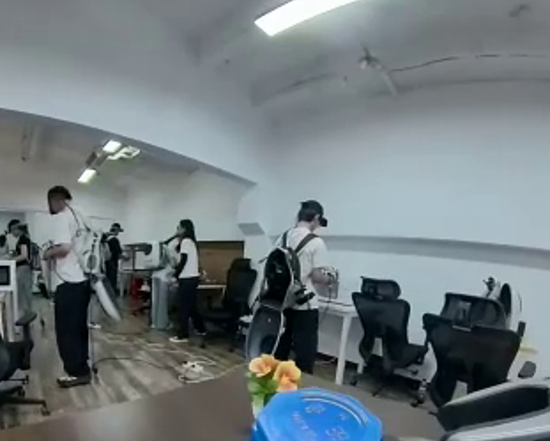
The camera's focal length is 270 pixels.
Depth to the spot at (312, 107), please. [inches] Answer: 131.3 inches, roughly.
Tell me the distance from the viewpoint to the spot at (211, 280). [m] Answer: Roughly 3.987 metres from the viewpoint.
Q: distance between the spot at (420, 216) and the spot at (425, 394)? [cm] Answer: About 159.7 centimetres apart.
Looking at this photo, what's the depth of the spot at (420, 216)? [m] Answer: Maybe 2.293 metres.
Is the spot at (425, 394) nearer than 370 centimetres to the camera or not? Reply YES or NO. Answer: YES
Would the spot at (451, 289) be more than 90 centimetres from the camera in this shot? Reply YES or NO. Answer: YES
